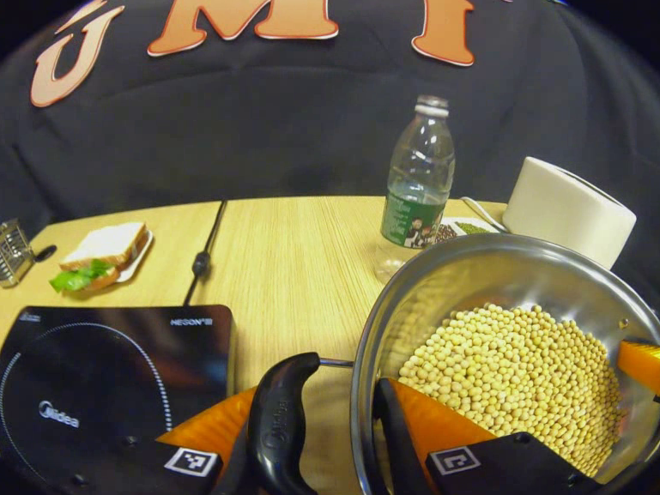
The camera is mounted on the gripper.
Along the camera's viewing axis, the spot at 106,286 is 26.5 cm out.
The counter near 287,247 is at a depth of 36.7 cm.
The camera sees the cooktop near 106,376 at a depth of 12.7 cm.
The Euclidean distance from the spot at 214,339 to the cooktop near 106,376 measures 9.6 cm.
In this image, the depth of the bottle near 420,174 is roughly 23.2 cm.
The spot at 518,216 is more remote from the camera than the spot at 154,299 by 12.6 cm.
